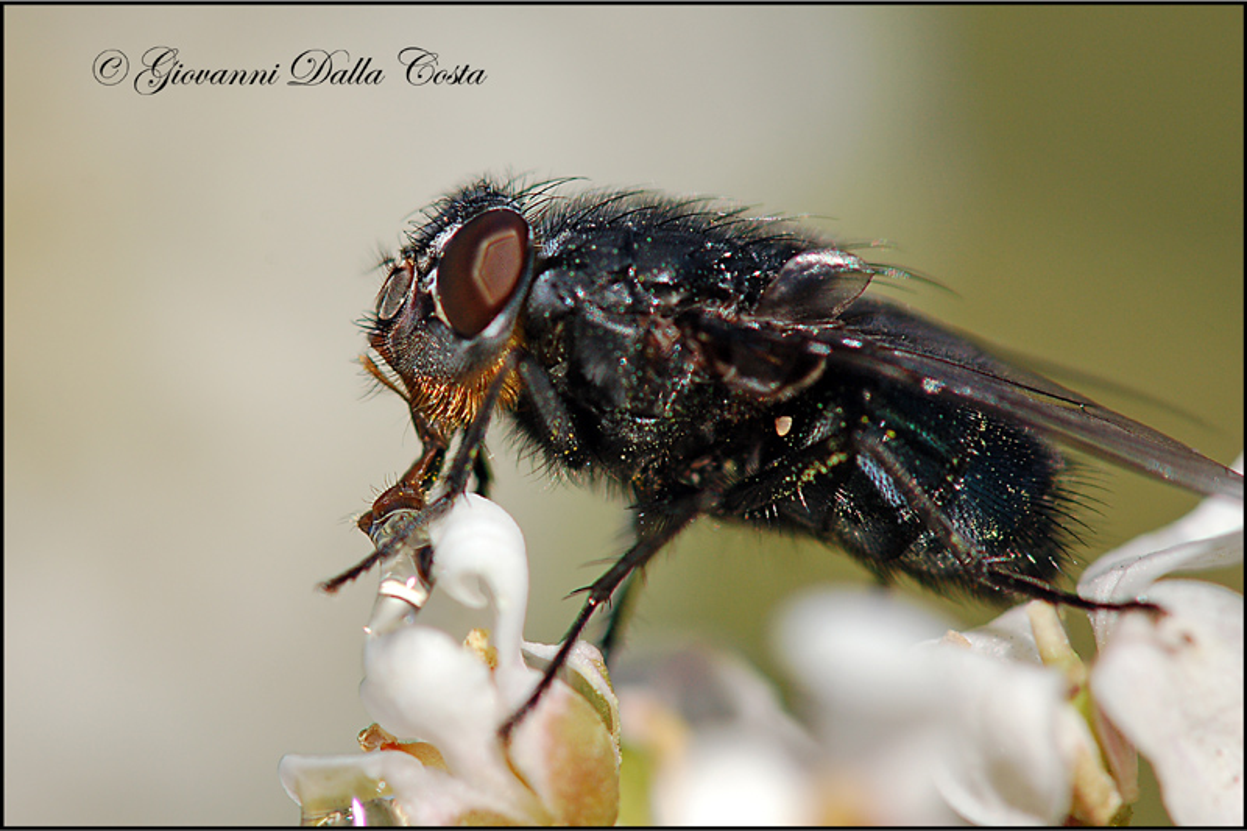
In the real world, the longest dimension of the fly is about 0.013 m.
The distance from the camera to the fly is 0.029 m.
Looking through the camera, the white flower located at [468, 702] is about 0.026 m away.
